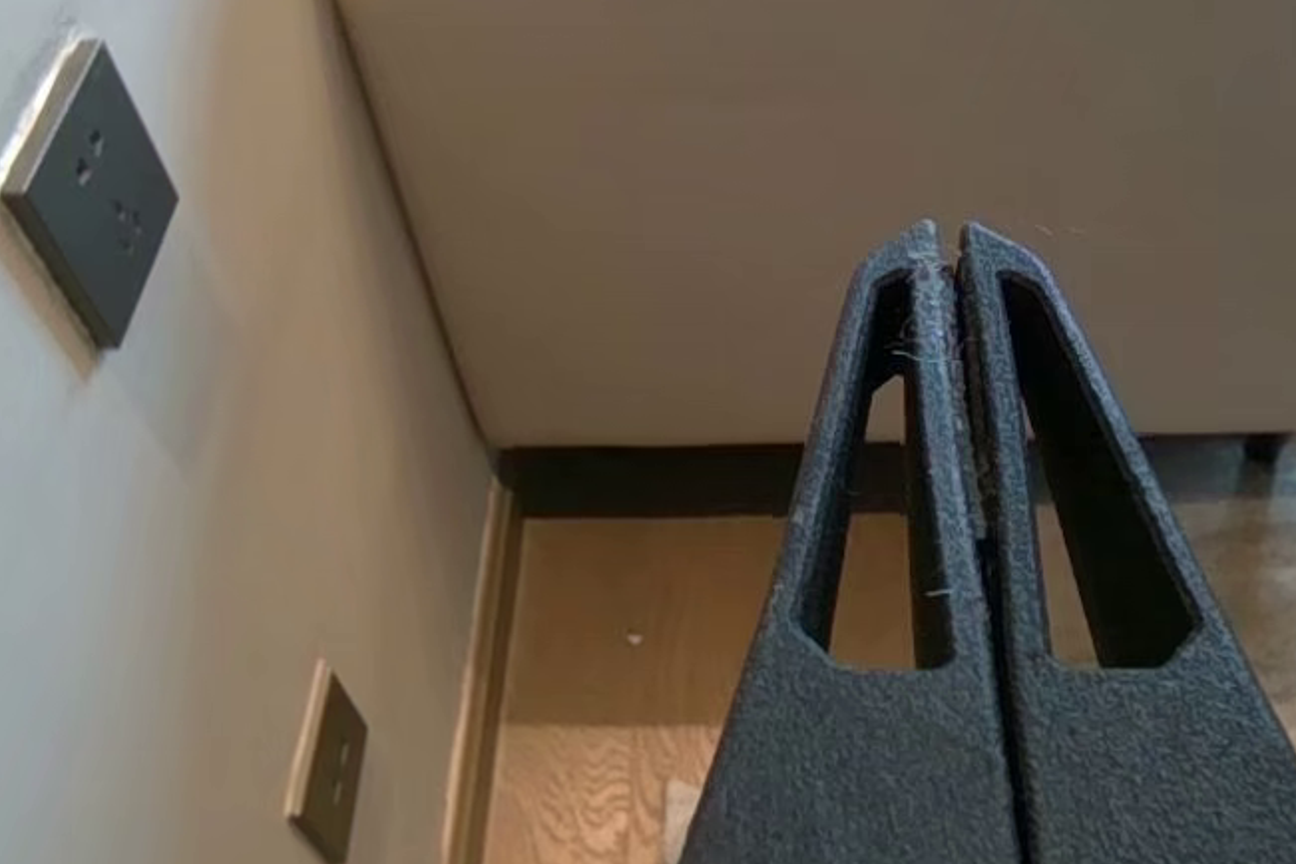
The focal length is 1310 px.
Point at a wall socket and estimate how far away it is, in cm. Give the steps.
Location: (327, 761)
Edge pixels: (313, 847), (340, 686)
Size in pixels = √((340 − 313)² + (847 − 686)²) = 163 px
True size ≈ 8.7 cm
Distance = focal length × true size / size in pixels = 1310 × 8.7 / 163 = 69.9 cm
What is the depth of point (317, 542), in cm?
72.0
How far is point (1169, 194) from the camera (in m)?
0.915
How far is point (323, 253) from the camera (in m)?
0.734
